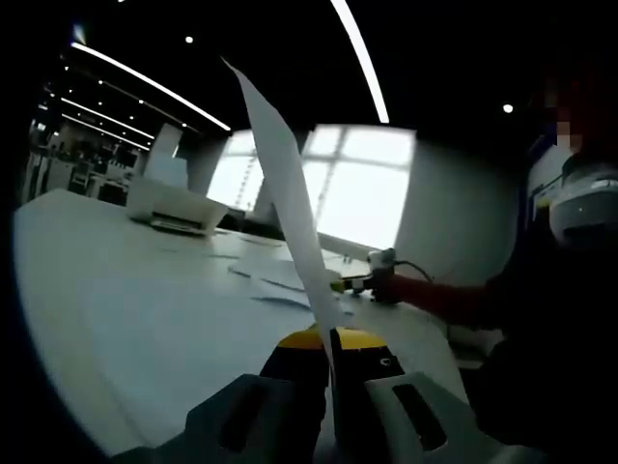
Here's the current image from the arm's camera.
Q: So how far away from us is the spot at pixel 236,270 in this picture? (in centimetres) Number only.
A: 43
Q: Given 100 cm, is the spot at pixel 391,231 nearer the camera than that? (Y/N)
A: N.
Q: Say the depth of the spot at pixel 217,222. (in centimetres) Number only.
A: 78
